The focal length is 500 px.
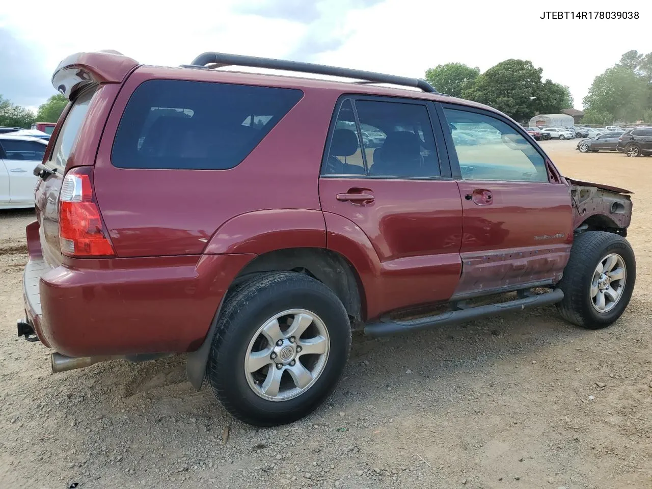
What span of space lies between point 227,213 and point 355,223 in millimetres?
740

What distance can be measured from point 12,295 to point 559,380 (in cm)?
485

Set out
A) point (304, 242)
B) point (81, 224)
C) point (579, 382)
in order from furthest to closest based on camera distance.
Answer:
point (579, 382) → point (304, 242) → point (81, 224)

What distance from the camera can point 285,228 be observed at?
2539 mm

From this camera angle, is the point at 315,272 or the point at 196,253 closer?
the point at 196,253

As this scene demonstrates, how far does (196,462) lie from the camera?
245 centimetres

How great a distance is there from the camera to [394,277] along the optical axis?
2957 mm

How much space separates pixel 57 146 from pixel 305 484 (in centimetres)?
252

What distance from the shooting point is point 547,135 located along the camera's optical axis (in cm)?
5059

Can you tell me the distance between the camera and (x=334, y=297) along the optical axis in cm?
274

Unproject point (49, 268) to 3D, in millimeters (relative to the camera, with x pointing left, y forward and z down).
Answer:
(1403, 2527, 123)

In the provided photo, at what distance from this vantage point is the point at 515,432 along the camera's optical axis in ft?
8.83

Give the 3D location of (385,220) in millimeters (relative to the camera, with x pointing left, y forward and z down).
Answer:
(-345, 2873, -140)

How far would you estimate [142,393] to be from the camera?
9.98 feet

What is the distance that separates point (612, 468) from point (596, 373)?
1.07 metres

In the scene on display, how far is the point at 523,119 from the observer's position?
73562 millimetres

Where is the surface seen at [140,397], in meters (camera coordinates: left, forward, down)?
(1.12, 3.00, 0.92)

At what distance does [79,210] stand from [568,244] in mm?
3421

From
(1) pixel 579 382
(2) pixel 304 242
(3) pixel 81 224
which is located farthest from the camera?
(1) pixel 579 382

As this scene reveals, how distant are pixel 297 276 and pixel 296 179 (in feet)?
1.71

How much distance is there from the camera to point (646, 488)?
2287mm

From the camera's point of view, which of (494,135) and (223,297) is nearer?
(223,297)

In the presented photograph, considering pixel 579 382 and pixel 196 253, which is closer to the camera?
pixel 196 253
